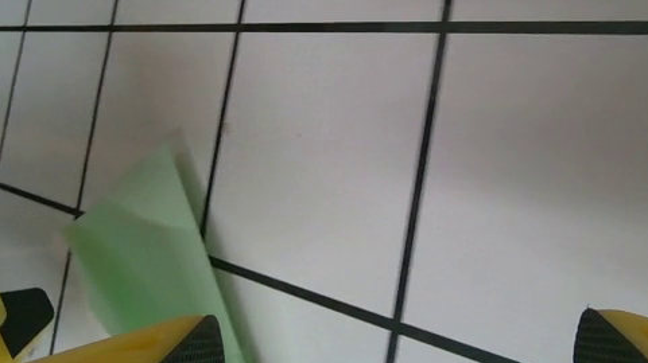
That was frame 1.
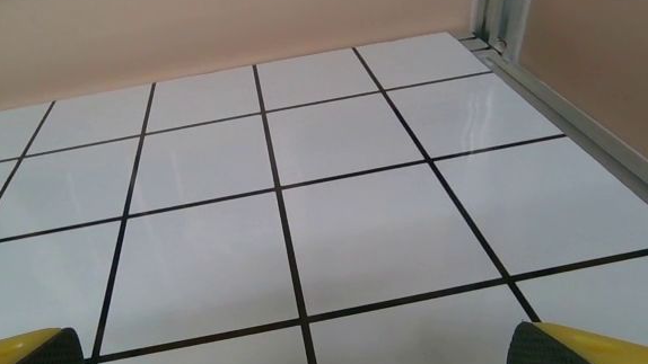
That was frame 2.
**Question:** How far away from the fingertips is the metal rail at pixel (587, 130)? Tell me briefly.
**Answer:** Around 0.294 meters to the metal rail at pixel (587, 130).

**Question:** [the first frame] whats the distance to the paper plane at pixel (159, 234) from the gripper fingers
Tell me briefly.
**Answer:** It's 0.183 meters.

